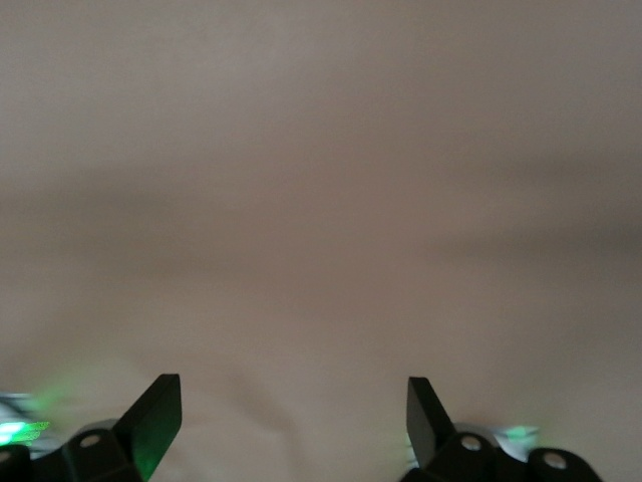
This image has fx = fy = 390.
[request] What's the z-distance of the spot at x=531, y=264 from the camera? In m, please. Round it.
[reply] 0.52
[request] What is the depth value of the spot at x=409, y=16? In m, please. Round it.
[reply] 0.44
[request] What's the camera's distance to the spot at x=516, y=60? In m, please. Round it.
[reply] 0.43
